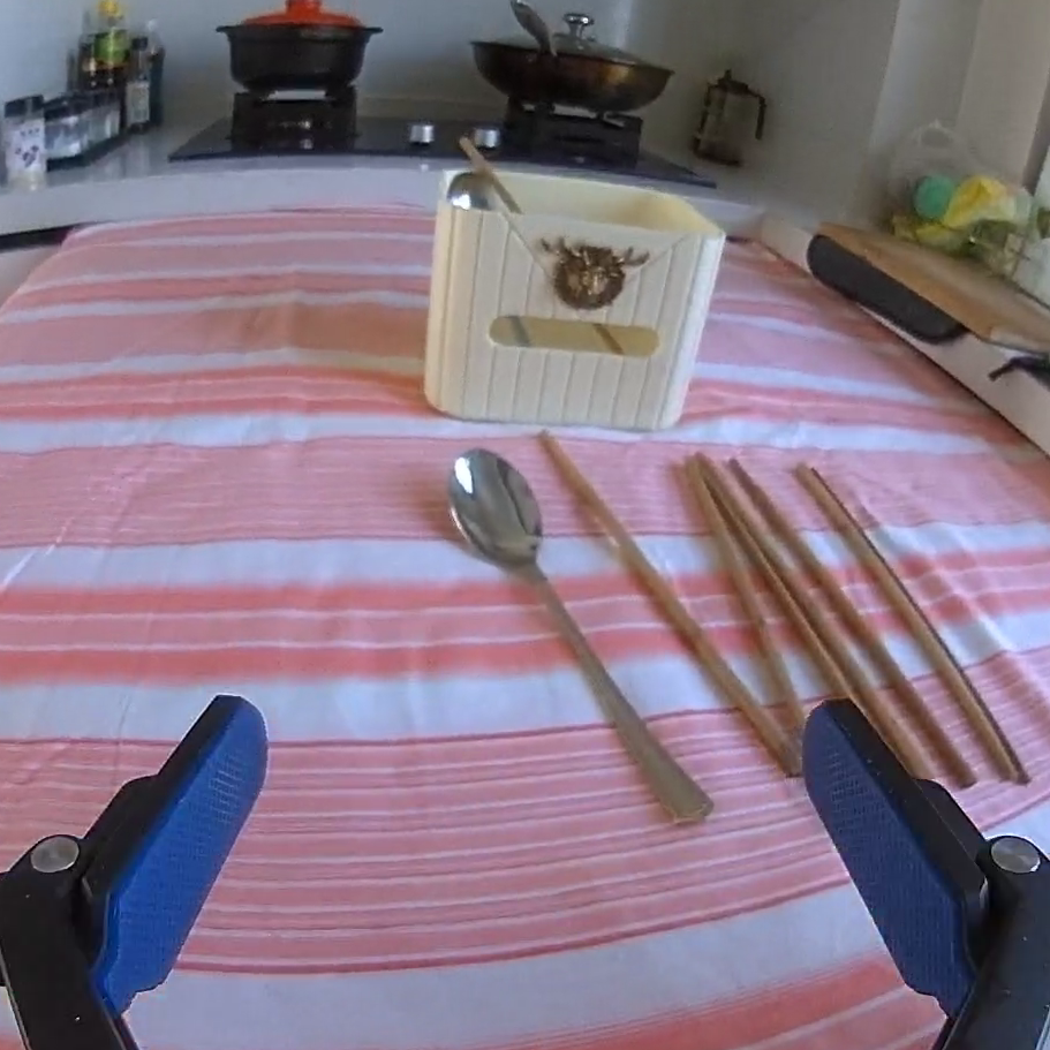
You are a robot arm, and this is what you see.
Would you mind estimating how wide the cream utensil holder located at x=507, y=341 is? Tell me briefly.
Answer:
About 15.5 centimeters, judging by the image.
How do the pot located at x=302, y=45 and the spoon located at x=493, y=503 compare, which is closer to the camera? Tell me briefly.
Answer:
The spoon is in front.
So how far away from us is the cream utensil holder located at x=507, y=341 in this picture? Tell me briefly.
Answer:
That's 38.7 centimeters.
